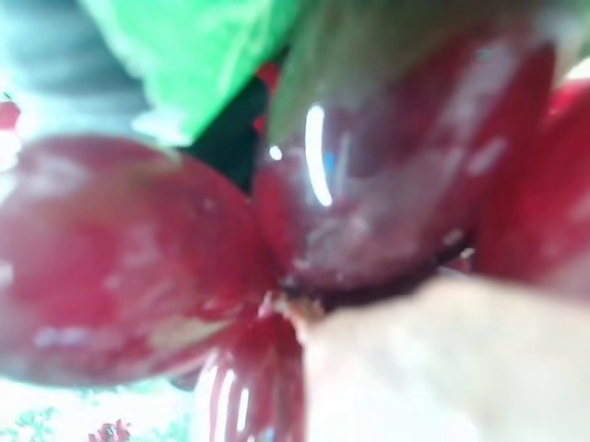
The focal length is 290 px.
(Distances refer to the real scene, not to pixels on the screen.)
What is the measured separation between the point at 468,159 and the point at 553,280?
3.6cm

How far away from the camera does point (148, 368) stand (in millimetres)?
70

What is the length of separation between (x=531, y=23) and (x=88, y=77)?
0.201 meters

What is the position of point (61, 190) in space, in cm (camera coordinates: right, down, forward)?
(-4.9, -1.0, 6.5)

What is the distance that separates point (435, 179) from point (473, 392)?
5.0cm

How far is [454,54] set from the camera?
0.074 meters

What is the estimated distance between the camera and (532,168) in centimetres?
7.8

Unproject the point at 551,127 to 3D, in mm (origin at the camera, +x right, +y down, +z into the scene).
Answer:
(68, -27, 73)

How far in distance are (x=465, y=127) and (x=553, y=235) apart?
3.5 centimetres

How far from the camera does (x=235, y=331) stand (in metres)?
0.088

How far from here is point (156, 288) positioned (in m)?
0.067

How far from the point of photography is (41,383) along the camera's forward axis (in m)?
0.067

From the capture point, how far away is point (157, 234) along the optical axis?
7.3cm

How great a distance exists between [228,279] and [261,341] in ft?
0.069

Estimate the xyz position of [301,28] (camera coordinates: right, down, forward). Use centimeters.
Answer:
(0.6, -5.8, 8.2)

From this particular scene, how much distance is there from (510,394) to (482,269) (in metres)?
0.036

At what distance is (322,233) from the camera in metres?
0.086

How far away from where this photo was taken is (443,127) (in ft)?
0.232
